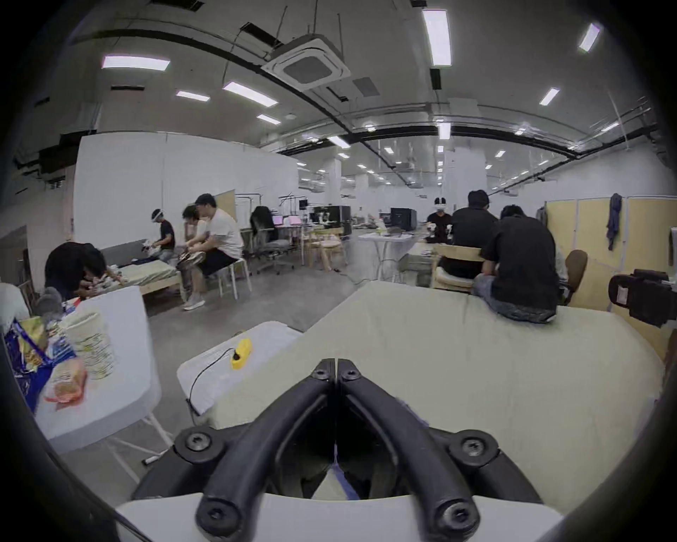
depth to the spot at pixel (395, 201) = 7.81 m
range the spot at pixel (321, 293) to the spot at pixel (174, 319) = 1.72 m
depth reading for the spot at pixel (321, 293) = 2.36 m
